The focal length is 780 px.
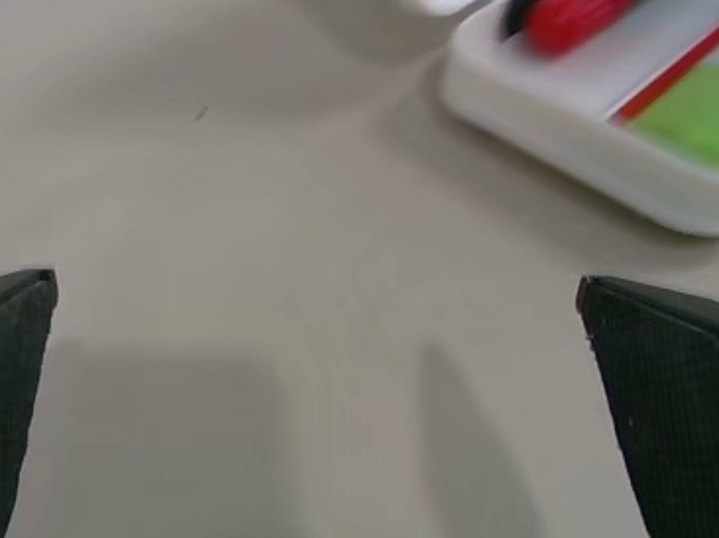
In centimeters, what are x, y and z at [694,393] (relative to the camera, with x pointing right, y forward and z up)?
(3.3, 8.2, -1.2)

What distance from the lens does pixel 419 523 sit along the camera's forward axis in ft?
0.443

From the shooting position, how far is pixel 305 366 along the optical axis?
6.16 inches

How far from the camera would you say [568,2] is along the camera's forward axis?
22.2cm

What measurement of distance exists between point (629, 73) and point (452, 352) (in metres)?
0.102

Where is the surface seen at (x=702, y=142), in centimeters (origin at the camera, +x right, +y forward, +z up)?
(8.1, 19.3, 3.0)

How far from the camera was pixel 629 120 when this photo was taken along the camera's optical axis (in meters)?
0.199

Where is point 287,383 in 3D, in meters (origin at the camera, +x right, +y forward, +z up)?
(-0.014, 0.153, -0.023)

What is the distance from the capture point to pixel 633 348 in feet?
0.309

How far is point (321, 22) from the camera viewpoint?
252 mm

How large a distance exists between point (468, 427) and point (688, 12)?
0.514ft

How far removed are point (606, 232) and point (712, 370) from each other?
117 millimetres

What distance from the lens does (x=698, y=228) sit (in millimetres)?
179

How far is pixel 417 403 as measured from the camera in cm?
15.2

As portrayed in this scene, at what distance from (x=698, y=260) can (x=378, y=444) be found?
0.091m

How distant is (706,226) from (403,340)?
72 millimetres

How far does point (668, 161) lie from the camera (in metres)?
0.180
